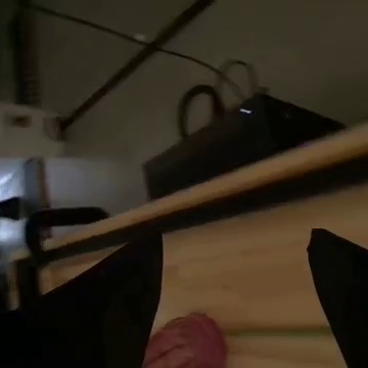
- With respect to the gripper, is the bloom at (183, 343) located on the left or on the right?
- left
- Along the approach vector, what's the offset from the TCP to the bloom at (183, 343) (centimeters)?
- 14.8 cm
